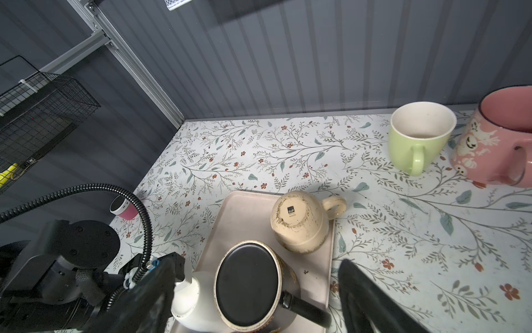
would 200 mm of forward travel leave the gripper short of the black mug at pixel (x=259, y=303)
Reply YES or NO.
NO
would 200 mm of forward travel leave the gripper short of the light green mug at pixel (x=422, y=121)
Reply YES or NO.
YES
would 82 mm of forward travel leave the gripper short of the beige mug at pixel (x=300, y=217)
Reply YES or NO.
YES
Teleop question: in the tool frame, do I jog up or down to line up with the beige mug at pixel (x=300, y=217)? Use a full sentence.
To aim directly at the beige mug at pixel (x=300, y=217), the end effector must shift, in its own frame, down.
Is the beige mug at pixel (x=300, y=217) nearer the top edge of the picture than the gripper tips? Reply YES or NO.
YES.
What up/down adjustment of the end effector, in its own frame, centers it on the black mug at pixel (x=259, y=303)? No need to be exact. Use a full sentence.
For the arm to point straight at the black mug at pixel (x=259, y=303), its up/down shift in the gripper's own frame is 0.16 m down.
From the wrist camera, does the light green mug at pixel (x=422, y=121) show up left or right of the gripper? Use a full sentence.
Aligning the TCP with the light green mug at pixel (x=422, y=121) requires a shift to the right.
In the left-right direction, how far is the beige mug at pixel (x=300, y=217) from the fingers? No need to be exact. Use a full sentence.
The horizontal offset in the image from the tool tip to the beige mug at pixel (x=300, y=217) is 0.06 m to the right.
